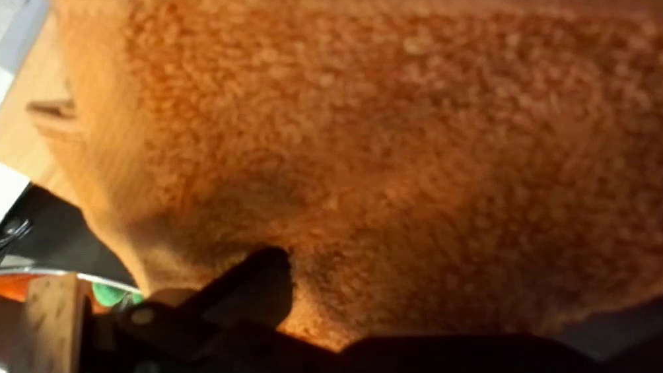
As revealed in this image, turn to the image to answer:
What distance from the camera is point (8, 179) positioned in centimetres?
15.4

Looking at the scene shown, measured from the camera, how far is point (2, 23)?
740 millimetres

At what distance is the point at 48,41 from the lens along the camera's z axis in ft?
0.340

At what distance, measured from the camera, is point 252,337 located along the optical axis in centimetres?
8.8

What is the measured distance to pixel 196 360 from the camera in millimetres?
84

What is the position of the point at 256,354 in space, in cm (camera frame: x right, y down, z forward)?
(-1.3, 2.9, 8.3)

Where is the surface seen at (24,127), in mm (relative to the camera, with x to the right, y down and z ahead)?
(-78, -15, 120)

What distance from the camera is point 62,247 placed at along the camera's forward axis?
17.0 cm

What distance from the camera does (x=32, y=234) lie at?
0.572 ft

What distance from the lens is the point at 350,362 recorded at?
80mm

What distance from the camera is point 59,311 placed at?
0.093 metres

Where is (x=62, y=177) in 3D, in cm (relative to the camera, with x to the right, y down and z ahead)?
(-7.3, -0.3, 12.9)
